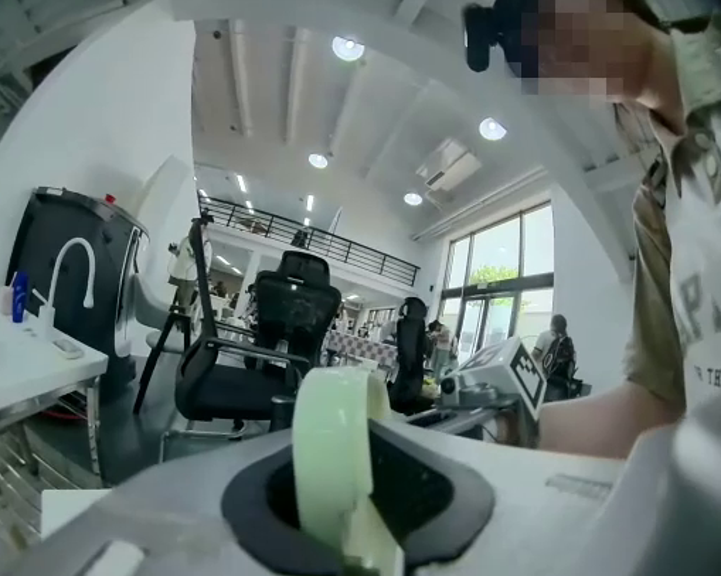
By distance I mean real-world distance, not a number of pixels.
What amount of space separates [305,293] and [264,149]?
270.46 inches

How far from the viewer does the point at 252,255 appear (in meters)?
5.679

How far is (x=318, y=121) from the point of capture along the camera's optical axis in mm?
5068

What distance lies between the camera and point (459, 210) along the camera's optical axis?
17.897 feet

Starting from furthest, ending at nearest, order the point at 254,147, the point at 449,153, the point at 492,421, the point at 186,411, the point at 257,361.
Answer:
the point at 254,147, the point at 449,153, the point at 257,361, the point at 186,411, the point at 492,421

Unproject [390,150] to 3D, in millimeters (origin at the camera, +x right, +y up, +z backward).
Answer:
(846, 3772, -5399)

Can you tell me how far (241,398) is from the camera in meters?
0.623

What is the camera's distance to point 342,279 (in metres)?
6.599

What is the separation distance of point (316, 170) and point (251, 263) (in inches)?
140.27

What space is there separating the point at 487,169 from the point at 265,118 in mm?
6188

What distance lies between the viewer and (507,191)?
13.625ft

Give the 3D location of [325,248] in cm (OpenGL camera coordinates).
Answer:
(-108.4, 124.3, -653.6)

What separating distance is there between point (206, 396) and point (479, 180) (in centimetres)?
668.9

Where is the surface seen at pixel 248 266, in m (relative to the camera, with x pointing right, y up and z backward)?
(-3.184, 0.659, -5.649)

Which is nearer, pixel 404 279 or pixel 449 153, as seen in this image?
pixel 449 153

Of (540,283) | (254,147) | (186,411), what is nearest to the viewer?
(186,411)

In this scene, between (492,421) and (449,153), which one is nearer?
(492,421)

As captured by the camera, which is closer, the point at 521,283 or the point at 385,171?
the point at 521,283

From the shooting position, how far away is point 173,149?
6.914 ft

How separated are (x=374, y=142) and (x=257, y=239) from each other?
14.007ft

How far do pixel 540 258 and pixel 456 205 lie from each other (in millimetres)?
2832

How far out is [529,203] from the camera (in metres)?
3.936

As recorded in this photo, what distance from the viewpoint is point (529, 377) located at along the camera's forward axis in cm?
16.1
